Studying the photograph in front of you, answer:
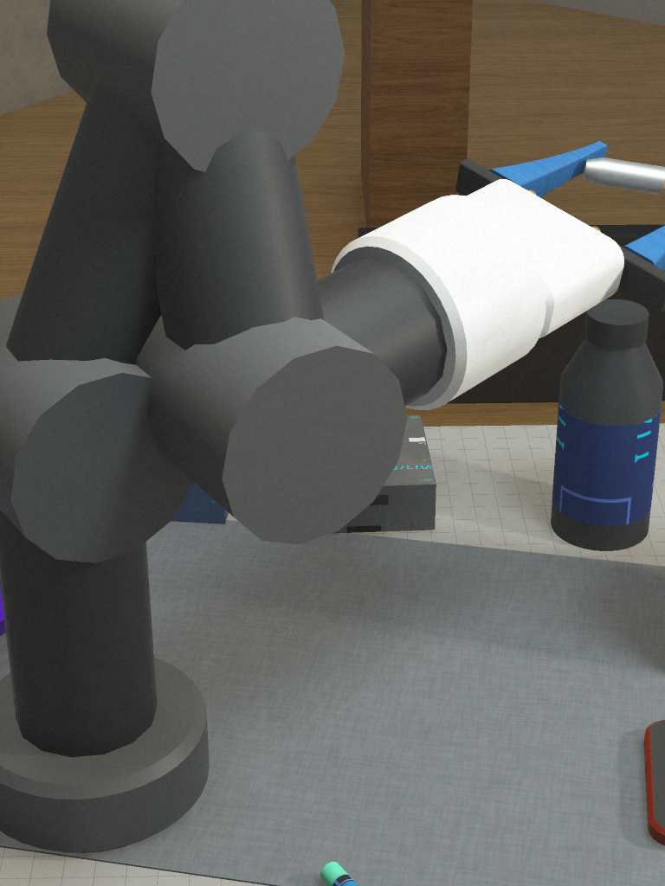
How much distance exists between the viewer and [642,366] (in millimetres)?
832

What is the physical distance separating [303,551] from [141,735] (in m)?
0.20

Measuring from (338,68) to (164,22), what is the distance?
0.07m

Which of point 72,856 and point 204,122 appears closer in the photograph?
point 204,122

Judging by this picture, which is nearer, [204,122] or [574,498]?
[204,122]

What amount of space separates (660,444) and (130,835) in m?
0.42

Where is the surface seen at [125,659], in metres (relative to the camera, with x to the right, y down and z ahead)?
(-0.080, 0.084, 0.663)

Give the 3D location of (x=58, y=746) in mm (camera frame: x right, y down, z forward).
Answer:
(-108, 119, 675)

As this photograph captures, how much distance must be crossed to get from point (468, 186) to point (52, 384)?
23.2 centimetres

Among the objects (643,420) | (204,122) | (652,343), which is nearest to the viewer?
(204,122)

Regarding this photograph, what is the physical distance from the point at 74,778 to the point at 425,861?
0.14m

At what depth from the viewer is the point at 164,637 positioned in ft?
2.64

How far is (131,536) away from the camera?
624 mm

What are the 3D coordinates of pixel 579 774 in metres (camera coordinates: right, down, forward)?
(0.103, 0.139, 0.719)

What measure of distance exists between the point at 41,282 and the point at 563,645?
0.32m

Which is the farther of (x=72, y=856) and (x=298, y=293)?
(x=72, y=856)

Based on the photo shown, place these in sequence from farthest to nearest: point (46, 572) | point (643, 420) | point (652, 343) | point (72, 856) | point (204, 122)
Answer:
1. point (652, 343)
2. point (643, 420)
3. point (72, 856)
4. point (46, 572)
5. point (204, 122)

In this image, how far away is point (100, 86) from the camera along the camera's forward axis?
0.59 m

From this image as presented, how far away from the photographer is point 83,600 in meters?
0.64

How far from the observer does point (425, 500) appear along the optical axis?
0.88 meters

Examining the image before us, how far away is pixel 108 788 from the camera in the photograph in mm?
663

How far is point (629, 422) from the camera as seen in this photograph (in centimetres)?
83.4

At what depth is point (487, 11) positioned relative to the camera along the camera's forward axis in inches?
169.94
